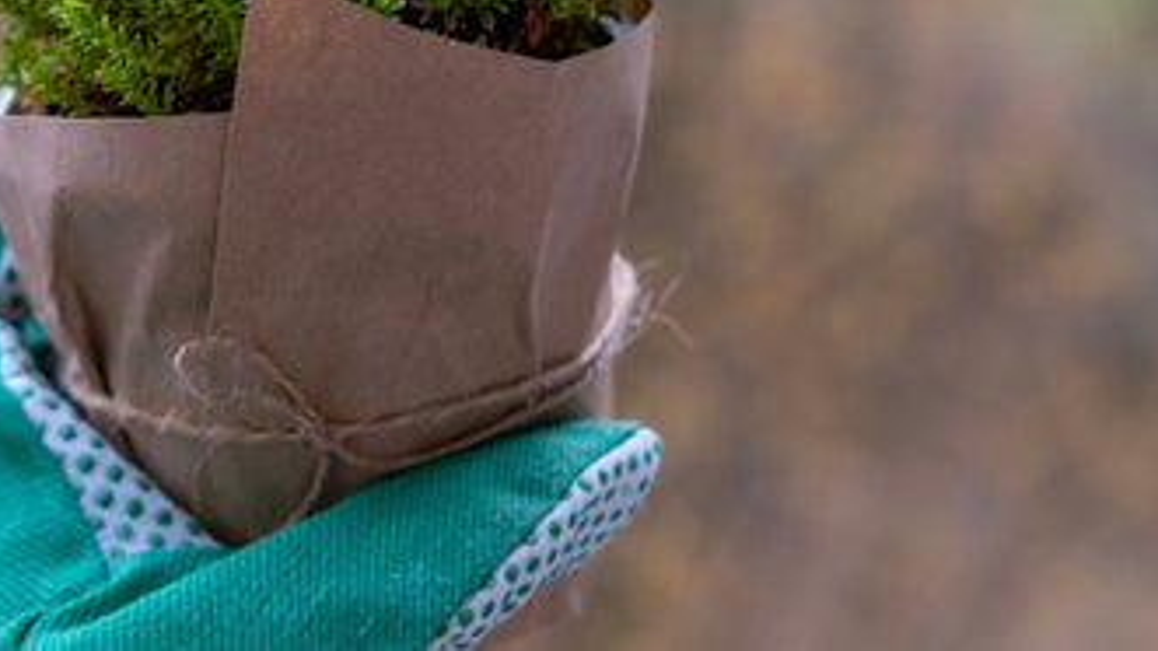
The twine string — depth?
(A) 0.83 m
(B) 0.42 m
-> (B)
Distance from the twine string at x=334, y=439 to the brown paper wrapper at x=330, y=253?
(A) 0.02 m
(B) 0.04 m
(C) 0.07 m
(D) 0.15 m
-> (B)
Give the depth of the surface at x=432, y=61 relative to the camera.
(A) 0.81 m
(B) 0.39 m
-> (B)
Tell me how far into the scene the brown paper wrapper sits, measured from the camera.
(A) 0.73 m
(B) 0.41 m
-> (B)
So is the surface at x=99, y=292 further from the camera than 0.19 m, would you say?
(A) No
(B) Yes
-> (B)
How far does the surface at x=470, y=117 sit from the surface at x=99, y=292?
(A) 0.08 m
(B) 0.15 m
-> (A)
